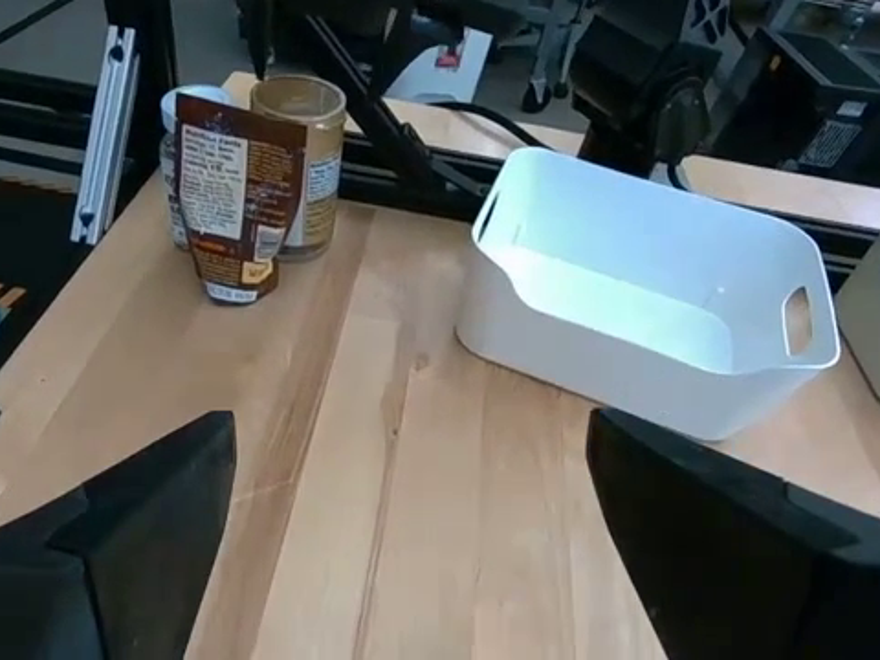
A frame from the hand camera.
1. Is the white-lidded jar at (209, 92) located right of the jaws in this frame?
no
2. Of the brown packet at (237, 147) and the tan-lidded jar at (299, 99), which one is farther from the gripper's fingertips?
the tan-lidded jar
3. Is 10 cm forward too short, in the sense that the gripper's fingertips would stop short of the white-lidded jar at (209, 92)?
yes
